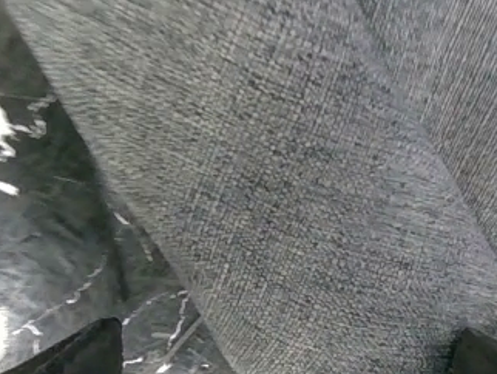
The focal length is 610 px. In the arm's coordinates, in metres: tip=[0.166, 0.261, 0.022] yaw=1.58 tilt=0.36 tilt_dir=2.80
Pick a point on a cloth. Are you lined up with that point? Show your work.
Cloth: pixel (395, 116)
Where the gripper would land: (280, 342)
Gap right in the picture ≈ 0.025 m
Gap up in the picture ≈ 0.055 m
Picture right, in the arm's axes = (cos(yaw), sin(yaw)) = (cos(1.58), sin(1.58)) = (-0.009, 1.000)
Picture up, in the arm's axes = (-sin(yaw), cos(yaw)) = (-1.000, -0.009)
Move = gap right * picture right + gap up * picture up = 0.025 * (-0.009, 1.000) + 0.055 * (-1.000, -0.009) = (-0.055, 0.025) m
Goal = tip + move = (0.166, 0.261) + (-0.055, 0.025) = (0.111, 0.286) m
Distance to move = sqrt((-0.055)^2 + 0.025^2) = 0.060 m
Lined up (within 0.02 m)? 0.060 >= 0.02, so no
